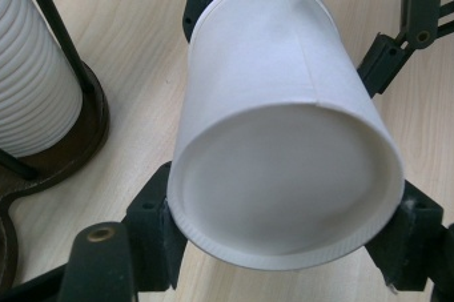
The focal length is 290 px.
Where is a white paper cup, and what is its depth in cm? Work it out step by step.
Pixel: (288, 178)
Edge pixels: (179, 135), (388, 135)
Apparent span = 388 - 179 = 209 px
Actual span: about 4.8 cm
Distance from the camera = focal length * actual span / apparent span = 290 * 4.8 / 209 = 6.7 cm
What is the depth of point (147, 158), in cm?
19.3
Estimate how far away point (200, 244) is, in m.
0.08
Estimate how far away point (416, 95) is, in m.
0.26
